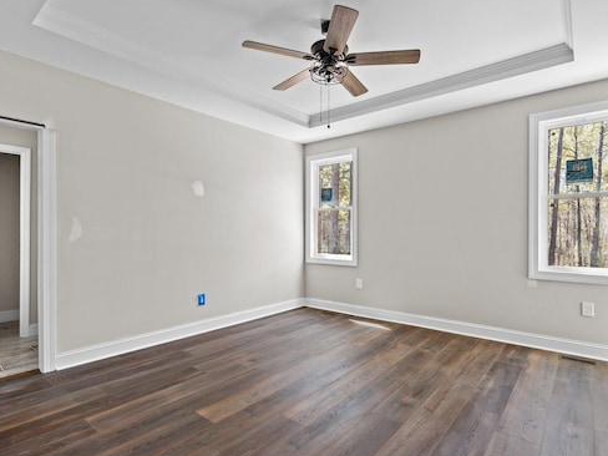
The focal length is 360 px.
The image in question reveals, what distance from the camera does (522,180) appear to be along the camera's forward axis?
12.0 ft

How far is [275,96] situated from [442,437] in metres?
3.53

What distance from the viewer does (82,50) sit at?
9.36ft

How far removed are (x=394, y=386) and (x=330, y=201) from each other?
126 inches

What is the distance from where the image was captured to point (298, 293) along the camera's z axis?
551 cm

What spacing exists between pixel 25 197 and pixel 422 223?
453 cm

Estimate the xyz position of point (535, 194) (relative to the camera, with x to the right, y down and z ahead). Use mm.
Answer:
(2301, -325, 3553)

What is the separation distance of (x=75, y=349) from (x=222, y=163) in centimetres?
247

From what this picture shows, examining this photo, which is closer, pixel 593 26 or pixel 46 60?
pixel 593 26

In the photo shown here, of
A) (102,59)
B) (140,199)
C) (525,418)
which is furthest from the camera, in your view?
(140,199)

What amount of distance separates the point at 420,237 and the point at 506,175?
1157mm

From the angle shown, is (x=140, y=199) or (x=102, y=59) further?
(x=140, y=199)

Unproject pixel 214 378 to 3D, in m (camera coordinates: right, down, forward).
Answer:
(-0.72, 1.22, 2.88)

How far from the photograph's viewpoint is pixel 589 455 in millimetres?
1852

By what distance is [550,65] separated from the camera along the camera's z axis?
3.01 meters

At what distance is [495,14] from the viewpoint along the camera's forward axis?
2538mm

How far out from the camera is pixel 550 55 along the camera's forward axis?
3005 mm

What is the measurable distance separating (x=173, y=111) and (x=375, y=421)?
3.54 meters

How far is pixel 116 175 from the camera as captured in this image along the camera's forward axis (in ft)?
11.4

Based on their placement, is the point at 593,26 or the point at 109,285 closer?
the point at 593,26

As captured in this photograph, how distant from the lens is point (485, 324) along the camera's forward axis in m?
3.87

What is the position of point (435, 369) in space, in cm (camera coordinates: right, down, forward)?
(112, 121, 301)

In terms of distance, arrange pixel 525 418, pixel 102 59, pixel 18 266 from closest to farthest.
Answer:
pixel 525 418 → pixel 102 59 → pixel 18 266
